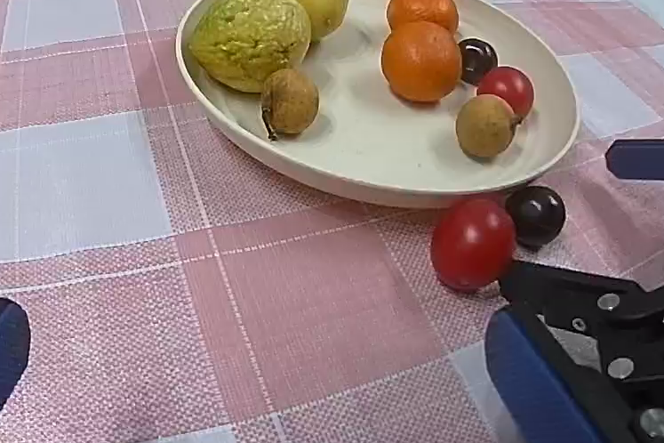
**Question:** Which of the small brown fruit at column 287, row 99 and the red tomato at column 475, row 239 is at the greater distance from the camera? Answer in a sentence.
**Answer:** Of the small brown fruit at column 287, row 99 and the red tomato at column 475, row 239, the one farther from the camera is the small brown fruit.

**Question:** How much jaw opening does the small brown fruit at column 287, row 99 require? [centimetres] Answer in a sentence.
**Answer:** To fit around the small brown fruit at column 287, row 99, the fingers should spread 2.4 cm.

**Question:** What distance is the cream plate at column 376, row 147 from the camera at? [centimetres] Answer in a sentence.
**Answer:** In this image, the depth of the cream plate at column 376, row 147 is roughly 23.6 cm.

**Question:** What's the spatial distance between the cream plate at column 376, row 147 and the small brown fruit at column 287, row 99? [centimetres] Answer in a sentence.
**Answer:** Taking depth into account, the cream plate at column 376, row 147 and the small brown fruit at column 287, row 99 are 4.5 cm apart.

